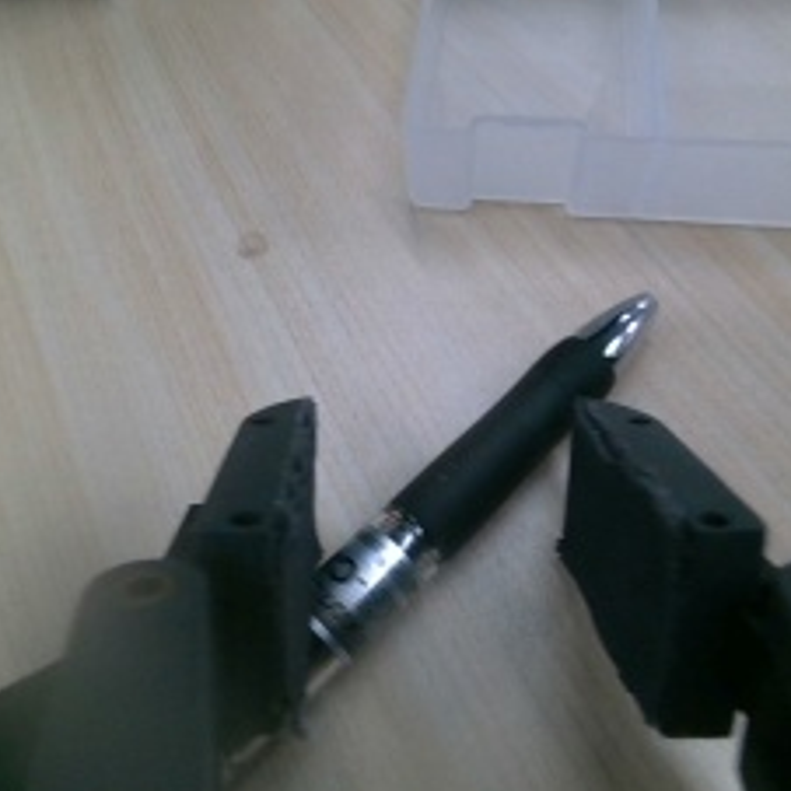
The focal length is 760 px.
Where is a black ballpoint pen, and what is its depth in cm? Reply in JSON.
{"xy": [477, 470], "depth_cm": 10.7}
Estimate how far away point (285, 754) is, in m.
0.100
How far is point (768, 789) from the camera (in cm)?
6.5
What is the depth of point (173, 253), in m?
0.144
